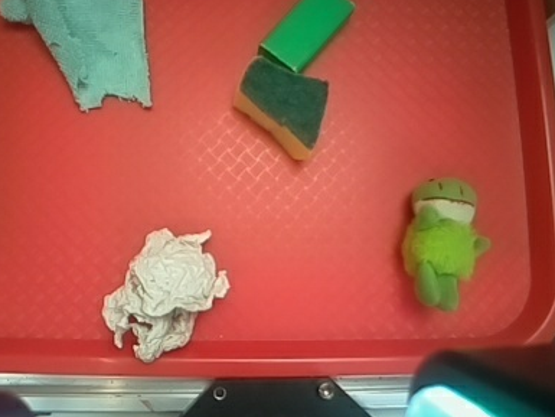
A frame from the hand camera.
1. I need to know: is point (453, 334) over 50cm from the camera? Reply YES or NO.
NO
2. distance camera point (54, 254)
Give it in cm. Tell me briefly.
26.8cm.
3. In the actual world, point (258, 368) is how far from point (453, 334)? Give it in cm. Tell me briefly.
They're about 12.1cm apart.
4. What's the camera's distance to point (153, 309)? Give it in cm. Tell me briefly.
It's roughly 25.0cm from the lens.
